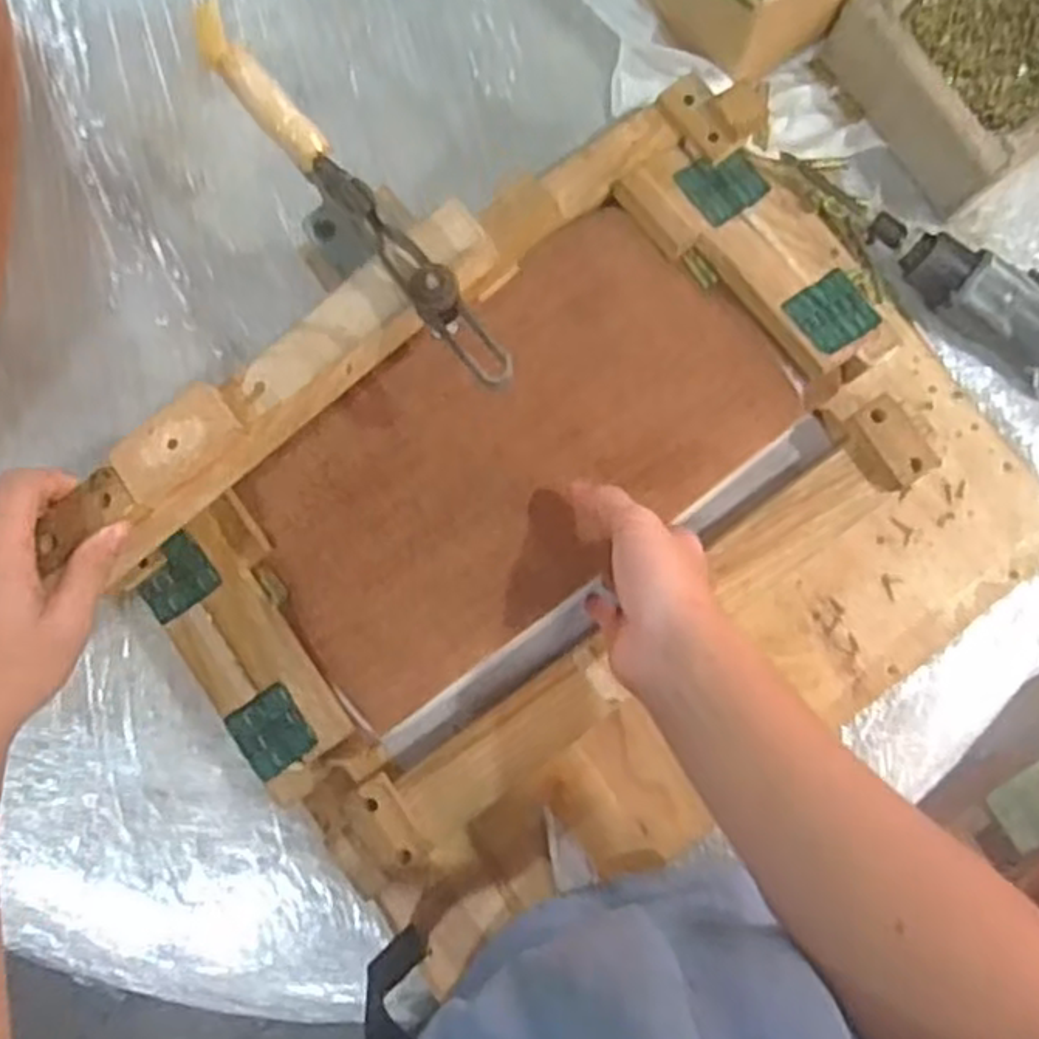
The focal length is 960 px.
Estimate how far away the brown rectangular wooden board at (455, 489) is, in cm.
62.8
